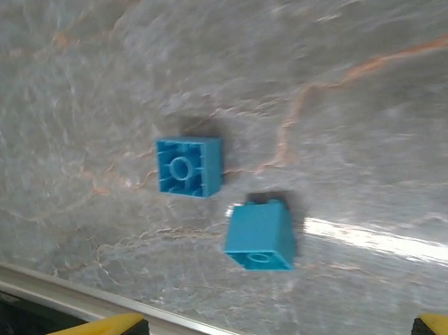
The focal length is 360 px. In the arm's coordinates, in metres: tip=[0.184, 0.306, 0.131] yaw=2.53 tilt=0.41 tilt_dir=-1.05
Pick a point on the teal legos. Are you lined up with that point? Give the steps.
Teal legos: at (189, 165)
Where the gripper would land: (354, 205)
Offset right in the picture: about -0.088 m
Offset up in the picture: about 0.020 m
Picture right, in the arm's axes = (cos(yaw), sin(yaw)) = (cos(2.53), sin(2.53)) = (-0.819, 0.574)
Picture up, in the arm's axes = (-sin(yaw), cos(yaw)) = (-0.574, -0.819)
Move = offset right * picture right + offset up * picture up = -0.088 * (-0.819, 0.574) + 0.020 * (-0.574, -0.819) = (0.061, -0.067) m
Goal = tip + move = (0.184, 0.306) + (0.061, -0.067) = (0.245, 0.239) m
Distance to move = sqrt(0.061^2 + (-0.067)^2) = 0.091 m
Lined up (within 0.02 m)? 0.091 >= 0.02, so no
